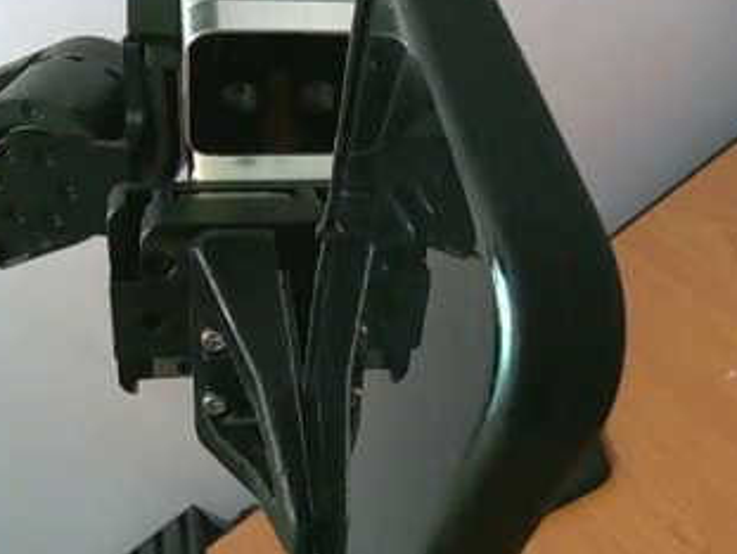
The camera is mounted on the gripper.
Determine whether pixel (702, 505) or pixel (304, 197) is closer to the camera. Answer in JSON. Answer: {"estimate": "pixel (304, 197)"}
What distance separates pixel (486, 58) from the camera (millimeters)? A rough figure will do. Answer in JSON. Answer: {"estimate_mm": 103}
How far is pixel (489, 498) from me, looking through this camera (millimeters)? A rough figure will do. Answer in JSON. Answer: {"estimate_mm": 95}
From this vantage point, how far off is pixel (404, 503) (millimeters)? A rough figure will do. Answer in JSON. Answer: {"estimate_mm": 126}
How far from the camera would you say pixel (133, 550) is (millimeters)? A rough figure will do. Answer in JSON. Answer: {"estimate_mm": 898}
